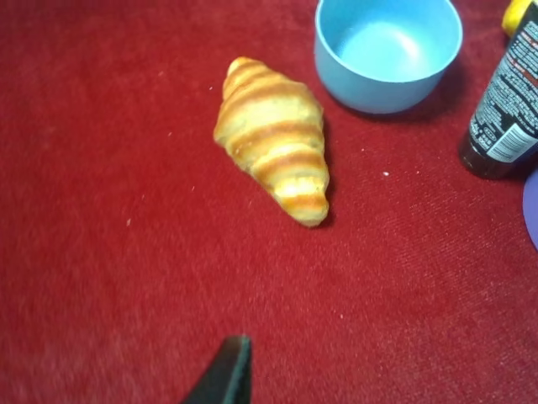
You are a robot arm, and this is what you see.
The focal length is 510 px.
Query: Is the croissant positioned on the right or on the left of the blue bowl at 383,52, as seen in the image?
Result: left
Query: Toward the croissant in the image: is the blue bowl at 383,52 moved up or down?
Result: down
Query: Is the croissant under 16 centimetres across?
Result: yes
